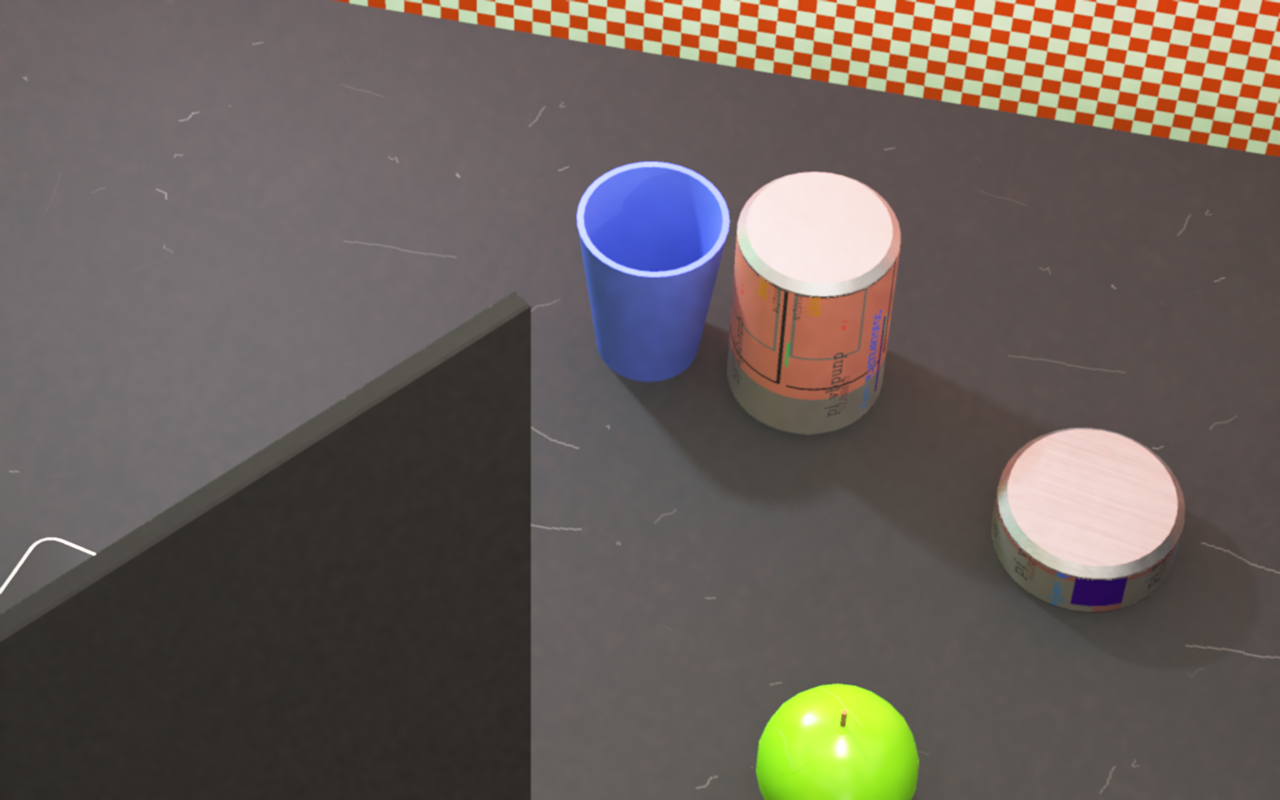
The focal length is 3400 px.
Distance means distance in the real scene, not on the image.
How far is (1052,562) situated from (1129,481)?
0.191ft

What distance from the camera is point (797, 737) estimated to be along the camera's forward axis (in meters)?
1.43

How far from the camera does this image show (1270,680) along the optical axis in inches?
59.98

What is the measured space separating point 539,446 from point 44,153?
30.7cm

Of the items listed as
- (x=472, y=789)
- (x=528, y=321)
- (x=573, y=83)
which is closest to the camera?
(x=528, y=321)

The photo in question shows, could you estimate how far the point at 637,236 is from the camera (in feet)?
5.29

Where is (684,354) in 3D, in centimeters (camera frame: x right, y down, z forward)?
(2.1, -2.2, 161.0)

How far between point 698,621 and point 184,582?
0.55 m

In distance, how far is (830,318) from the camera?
1.53 m

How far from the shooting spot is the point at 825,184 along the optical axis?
1.55 m

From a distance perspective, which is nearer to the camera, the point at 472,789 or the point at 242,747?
the point at 242,747

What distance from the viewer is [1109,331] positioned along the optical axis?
64.79 inches

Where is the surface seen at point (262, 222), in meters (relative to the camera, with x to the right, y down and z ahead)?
(-0.186, -0.087, 1.675)

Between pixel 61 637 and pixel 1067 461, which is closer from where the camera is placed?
pixel 61 637

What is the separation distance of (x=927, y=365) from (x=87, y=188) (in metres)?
0.42

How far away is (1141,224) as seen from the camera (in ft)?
5.54

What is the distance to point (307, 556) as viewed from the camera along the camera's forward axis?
1049mm
